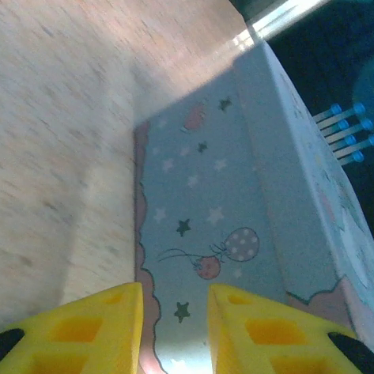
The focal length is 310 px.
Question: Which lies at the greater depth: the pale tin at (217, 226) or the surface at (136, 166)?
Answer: The surface at (136, 166) lies farther out.

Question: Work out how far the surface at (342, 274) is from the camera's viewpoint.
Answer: Looks like 87 mm.

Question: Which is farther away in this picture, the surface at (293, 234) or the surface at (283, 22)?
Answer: The surface at (283, 22) sits farther back.

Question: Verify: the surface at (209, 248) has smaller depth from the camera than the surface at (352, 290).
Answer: No

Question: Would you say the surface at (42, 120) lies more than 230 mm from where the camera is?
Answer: No

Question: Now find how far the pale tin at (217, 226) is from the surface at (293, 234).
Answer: Around 28 mm.

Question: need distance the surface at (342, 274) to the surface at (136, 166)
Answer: Best guess: 101 mm.

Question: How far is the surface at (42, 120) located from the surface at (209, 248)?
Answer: I get 79 mm.

